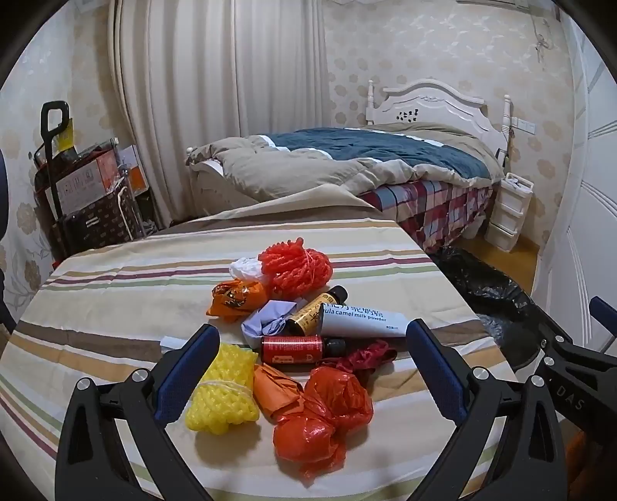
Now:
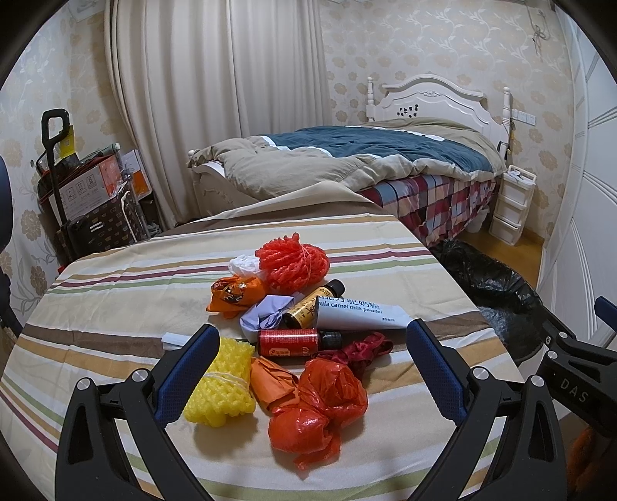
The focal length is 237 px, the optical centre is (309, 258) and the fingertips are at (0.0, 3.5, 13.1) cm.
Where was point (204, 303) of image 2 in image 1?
[203, 306]
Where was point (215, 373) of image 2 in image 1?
[218, 381]
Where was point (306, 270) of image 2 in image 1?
[310, 275]
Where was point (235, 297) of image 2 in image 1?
[236, 302]
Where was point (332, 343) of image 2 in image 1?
[336, 351]
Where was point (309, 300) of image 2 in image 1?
[312, 307]
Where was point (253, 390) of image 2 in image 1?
[256, 398]
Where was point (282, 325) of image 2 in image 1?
[285, 332]
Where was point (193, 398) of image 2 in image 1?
[196, 406]
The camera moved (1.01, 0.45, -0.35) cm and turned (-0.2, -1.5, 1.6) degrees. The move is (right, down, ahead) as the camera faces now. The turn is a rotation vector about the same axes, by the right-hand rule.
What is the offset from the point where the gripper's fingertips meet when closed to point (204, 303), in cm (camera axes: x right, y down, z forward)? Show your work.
Same point in image 1: (203, 306)
Lens distortion: small
With the camera's turn undone = (203, 306) rotated by (0.2, 1.5, -1.6) degrees = (212, 307)
Shift in x = 212 - 204 = 8 px, too small to triangulate
Estimated depth: about 25.4 cm
Right of the camera: about -12.3 cm
Down from the camera: about 5.2 cm
From the fingertips = (right, down, depth) - fingertips = (-12.3, 5.2, 25.4) - (0.0, 3.5, 13.1) = (-12.3, 1.7, 12.3) cm
Between the fingers? no
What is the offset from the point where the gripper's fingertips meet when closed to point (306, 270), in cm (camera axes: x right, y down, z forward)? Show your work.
Same point in image 1: (310, 275)
Lens distortion: too large to triangulate
Estimated depth: about 24.3 cm
Right of the camera = (x - centre x) * depth / focal length = (306 - 309) * 24.3 / 237 = -0.3 cm
Down from the camera = (y - centre y) * depth / focal length = (270 - 258) * 24.3 / 237 = 1.2 cm
From the fingertips = (right, down, depth) - fingertips = (-0.3, 1.2, 24.3) - (0.0, 3.5, 13.1) = (-0.3, -2.3, 11.2) cm
Between the fingers? no
